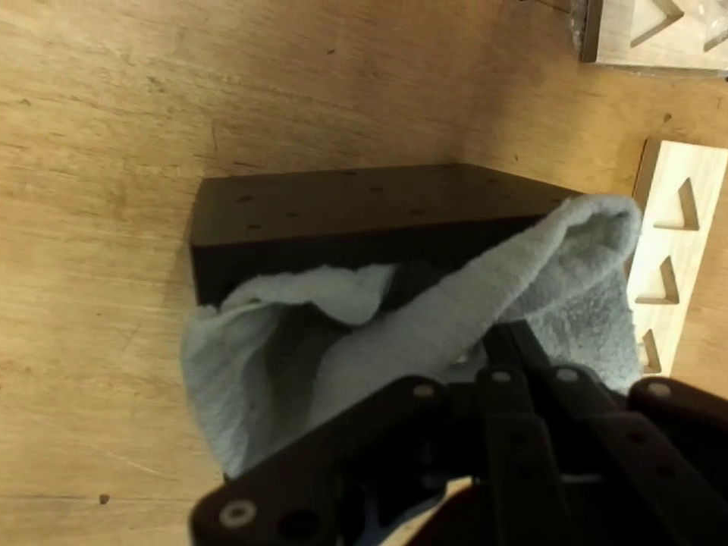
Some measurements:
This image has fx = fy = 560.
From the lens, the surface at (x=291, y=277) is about 14.9 centimetres away.
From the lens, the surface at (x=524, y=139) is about 30.2 centimetres away.
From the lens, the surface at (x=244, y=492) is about 9.1 centimetres away.
